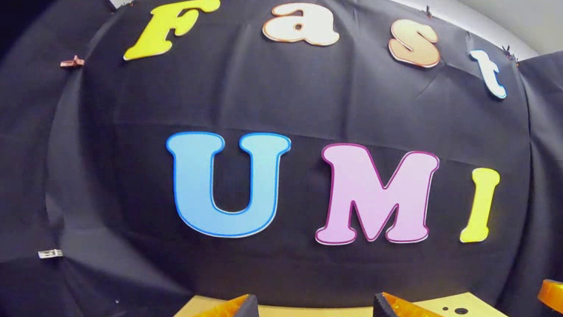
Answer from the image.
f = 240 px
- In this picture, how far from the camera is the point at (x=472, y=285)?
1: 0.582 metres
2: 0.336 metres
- 1
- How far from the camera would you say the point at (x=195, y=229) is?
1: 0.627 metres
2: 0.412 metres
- 1
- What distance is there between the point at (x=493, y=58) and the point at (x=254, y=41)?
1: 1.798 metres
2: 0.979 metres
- 2
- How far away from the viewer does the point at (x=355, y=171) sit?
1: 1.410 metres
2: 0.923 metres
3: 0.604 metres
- 3
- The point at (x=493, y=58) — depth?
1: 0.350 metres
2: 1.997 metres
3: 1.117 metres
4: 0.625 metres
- 4
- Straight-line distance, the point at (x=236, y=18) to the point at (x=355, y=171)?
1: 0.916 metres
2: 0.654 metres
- 2
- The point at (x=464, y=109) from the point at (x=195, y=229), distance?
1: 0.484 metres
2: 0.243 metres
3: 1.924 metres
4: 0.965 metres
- 4
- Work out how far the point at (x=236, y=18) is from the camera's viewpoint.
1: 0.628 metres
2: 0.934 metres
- 1
